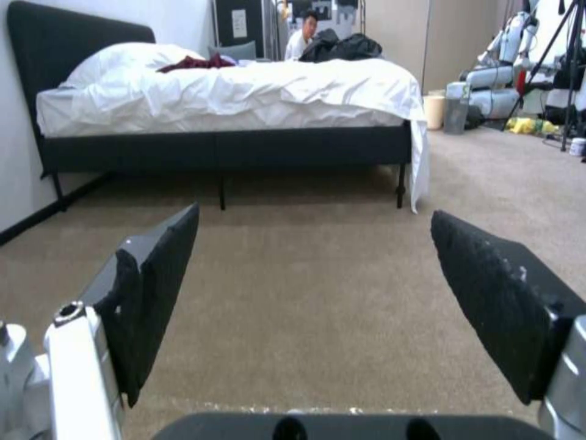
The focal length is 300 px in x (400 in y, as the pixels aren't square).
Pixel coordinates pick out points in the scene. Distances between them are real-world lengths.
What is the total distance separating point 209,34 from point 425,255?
4317 millimetres

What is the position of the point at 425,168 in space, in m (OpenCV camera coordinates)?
(0.673, -0.186, 1.500)

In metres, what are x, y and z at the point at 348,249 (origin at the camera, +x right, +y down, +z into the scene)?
(0.243, 0.102, 1.279)

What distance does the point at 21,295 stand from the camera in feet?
3.607

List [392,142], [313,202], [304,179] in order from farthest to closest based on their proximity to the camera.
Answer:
[304,179] > [313,202] > [392,142]

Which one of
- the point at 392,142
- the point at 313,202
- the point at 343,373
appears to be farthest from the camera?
the point at 313,202

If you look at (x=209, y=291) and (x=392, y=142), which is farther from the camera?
(x=392, y=142)

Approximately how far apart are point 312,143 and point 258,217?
1.331 feet

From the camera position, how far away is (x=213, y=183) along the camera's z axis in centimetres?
199.4

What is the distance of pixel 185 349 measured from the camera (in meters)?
0.878

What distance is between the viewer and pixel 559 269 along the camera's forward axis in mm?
1103

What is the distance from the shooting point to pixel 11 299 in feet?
3.548

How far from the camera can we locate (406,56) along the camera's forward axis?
17.083 ft

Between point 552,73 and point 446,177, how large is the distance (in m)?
2.652

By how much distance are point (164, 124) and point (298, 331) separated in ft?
3.620

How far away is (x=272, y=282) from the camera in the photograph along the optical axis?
111.8 cm

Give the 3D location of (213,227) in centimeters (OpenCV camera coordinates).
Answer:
(-39.6, 3.9, 148.8)

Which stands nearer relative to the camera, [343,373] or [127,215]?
[343,373]

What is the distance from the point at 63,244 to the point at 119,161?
1.386 ft

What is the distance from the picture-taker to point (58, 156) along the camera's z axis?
1622 millimetres

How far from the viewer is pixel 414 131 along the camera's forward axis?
1433mm

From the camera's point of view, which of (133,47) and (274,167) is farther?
(133,47)

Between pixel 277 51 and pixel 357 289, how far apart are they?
14.769 ft
